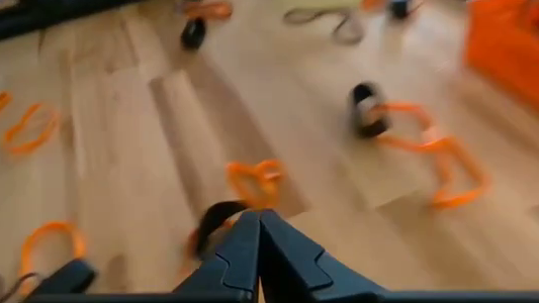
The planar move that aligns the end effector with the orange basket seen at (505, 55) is 233 mm to the right and 48 mm up.
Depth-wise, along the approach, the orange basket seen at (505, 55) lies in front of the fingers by 209 mm.
